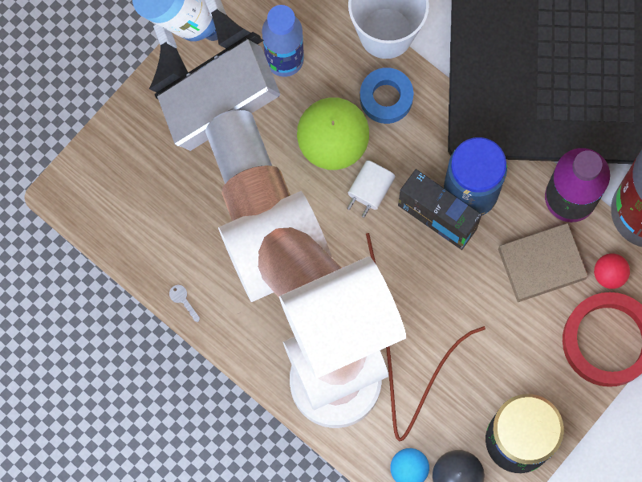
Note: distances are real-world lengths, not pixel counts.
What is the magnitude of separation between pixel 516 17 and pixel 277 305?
436 mm

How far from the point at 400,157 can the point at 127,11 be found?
0.871 m

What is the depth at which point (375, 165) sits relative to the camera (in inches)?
80.40

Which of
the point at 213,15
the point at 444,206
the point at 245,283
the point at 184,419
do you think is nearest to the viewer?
the point at 245,283

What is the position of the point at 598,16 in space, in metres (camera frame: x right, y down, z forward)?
(0.321, -0.260, 2.088)

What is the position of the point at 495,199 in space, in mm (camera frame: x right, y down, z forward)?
(194, -46, 2006)

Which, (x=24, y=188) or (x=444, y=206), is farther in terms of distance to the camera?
(x=24, y=188)

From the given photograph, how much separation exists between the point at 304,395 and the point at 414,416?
12.7 centimetres

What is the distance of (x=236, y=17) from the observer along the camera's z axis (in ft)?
6.906

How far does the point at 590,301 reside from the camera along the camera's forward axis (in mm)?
2003

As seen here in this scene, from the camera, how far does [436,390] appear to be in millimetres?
2007

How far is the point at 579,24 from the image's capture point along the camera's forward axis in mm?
2086

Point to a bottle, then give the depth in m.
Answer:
(283, 41), 1.982 m

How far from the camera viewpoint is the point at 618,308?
2.017 m

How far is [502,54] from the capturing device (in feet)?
6.823

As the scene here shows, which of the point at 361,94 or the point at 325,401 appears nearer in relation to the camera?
the point at 325,401

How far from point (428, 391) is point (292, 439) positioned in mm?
679

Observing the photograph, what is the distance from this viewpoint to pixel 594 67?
2074 mm
